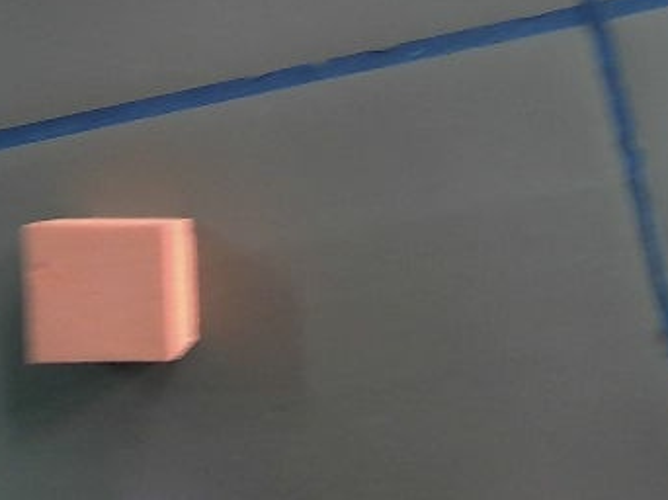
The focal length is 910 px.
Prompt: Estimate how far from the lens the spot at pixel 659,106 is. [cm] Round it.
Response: Roughly 44 cm.

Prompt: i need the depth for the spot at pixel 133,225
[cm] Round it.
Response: Roughly 38 cm.

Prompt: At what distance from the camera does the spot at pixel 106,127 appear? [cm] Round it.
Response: Roughly 44 cm.

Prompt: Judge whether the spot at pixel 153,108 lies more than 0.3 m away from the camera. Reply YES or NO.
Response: YES.

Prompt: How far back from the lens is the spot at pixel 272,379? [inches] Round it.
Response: Roughly 18 in.

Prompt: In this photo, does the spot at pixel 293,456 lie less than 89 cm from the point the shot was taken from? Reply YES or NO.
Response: YES.

